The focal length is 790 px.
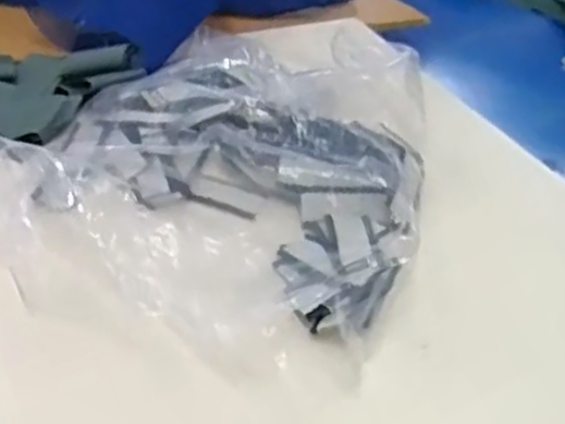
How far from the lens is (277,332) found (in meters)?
0.406

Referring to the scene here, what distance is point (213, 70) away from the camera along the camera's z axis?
1.627 feet

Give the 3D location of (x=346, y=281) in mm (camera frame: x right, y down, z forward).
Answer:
(33, 37, 418)

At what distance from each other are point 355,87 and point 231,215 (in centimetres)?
14.0

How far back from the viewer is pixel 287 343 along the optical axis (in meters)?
0.403

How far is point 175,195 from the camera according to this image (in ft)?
1.557

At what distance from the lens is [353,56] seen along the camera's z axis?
0.554m

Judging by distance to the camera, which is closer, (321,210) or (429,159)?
(321,210)

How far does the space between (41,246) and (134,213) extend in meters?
0.054

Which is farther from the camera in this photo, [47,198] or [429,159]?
[429,159]

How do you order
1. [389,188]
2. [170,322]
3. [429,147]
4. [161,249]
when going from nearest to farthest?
1. [170,322]
2. [161,249]
3. [389,188]
4. [429,147]

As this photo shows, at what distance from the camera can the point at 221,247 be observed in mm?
440

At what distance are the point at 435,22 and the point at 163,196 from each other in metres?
0.662

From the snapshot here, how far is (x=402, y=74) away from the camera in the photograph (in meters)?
0.543

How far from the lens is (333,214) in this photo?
0.476 meters

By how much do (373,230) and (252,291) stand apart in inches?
3.69

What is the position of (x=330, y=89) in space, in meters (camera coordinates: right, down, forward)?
(0.033, -0.084, 0.544)

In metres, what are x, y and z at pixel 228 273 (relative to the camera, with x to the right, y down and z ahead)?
(-0.029, 0.032, 0.419)

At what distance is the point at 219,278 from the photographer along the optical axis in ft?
1.361

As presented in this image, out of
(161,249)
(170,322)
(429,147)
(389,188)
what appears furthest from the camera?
(429,147)

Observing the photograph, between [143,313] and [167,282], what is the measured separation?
0.023 metres

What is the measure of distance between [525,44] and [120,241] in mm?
675
